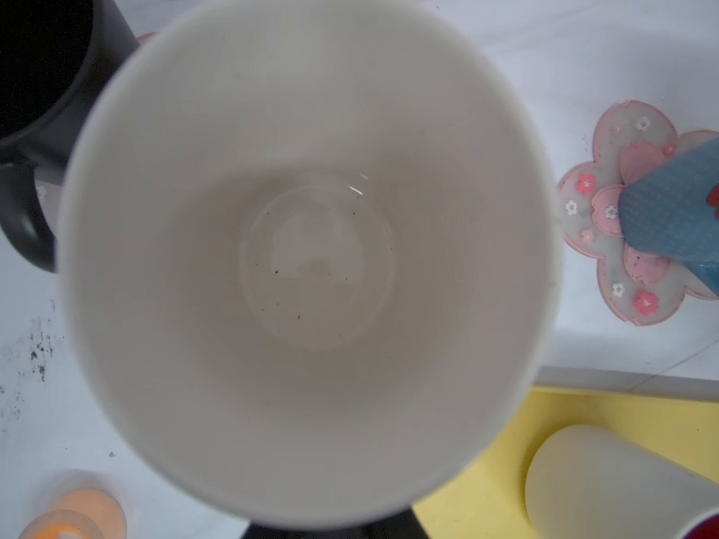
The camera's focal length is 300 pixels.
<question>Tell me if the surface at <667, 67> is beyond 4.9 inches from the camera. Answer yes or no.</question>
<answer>yes</answer>
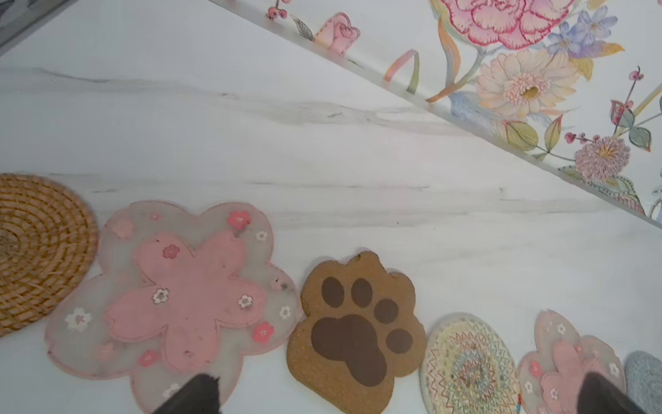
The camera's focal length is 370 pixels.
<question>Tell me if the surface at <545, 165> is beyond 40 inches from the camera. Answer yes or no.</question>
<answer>no</answer>
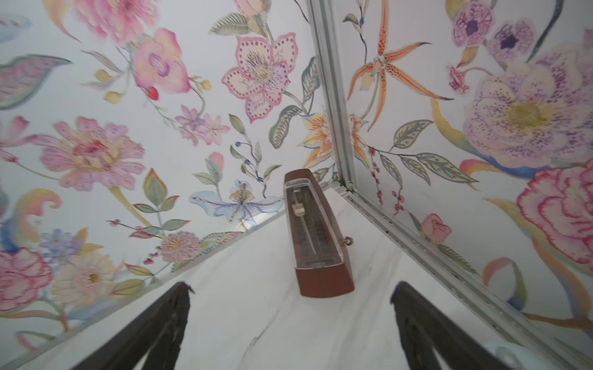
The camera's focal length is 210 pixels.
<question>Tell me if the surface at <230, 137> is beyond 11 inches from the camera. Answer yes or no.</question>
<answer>yes</answer>
